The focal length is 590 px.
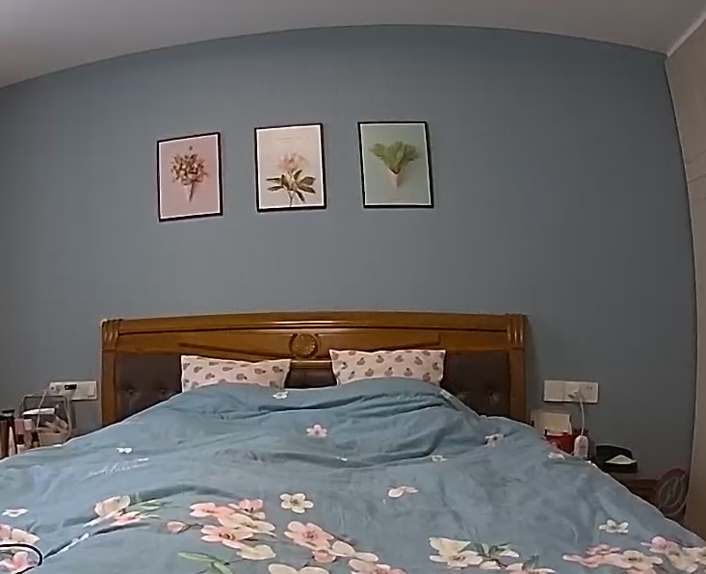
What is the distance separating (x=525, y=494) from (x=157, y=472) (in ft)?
2.564

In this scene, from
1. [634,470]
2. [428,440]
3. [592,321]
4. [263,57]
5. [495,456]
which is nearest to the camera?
[495,456]

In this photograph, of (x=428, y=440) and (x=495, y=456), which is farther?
(x=428, y=440)

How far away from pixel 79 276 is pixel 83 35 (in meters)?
1.191

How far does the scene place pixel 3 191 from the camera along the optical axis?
266.0cm

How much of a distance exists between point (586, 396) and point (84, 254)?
234.5 centimetres

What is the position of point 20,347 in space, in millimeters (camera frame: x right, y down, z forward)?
(-1605, 225, 2563)

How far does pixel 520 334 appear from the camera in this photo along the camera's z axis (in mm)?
2393

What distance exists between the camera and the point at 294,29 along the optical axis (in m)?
2.654

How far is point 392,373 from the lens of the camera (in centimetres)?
219.5

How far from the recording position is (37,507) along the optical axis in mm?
1028

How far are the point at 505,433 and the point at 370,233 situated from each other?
3.395 feet

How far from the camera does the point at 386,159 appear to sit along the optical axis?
8.405ft

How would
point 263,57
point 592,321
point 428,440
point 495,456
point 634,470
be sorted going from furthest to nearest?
point 263,57 → point 592,321 → point 634,470 → point 428,440 → point 495,456

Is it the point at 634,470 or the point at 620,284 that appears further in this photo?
the point at 620,284

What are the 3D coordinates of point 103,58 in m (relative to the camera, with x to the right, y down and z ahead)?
(-1.163, -1.238, 2.678)

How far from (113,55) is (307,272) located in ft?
4.934

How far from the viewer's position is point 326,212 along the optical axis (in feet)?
8.360

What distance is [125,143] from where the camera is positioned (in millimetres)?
2638

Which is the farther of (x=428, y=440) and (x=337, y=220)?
(x=337, y=220)

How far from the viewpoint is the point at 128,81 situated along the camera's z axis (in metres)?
2.675

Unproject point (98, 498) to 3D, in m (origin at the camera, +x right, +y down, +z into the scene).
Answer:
(-0.474, 0.383, 0.979)

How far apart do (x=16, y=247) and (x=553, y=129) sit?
259.2 centimetres
